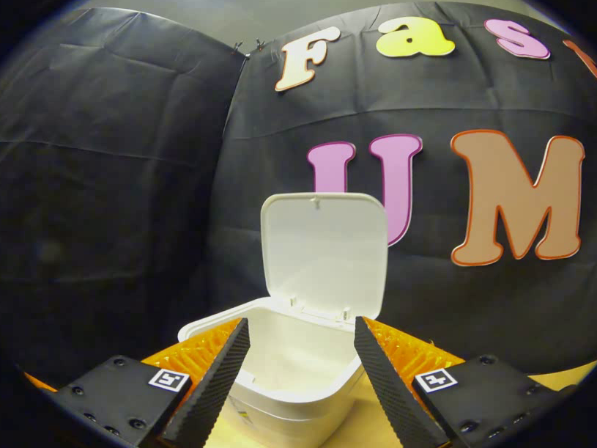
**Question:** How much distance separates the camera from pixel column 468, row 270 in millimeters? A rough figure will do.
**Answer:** roughly 381 millimeters

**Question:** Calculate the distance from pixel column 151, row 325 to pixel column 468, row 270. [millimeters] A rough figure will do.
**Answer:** roughly 925 millimeters

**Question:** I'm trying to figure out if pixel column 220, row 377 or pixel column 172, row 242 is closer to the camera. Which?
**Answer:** pixel column 220, row 377

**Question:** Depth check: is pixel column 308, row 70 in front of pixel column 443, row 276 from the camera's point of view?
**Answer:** no

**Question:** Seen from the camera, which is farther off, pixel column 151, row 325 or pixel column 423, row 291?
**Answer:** pixel column 151, row 325

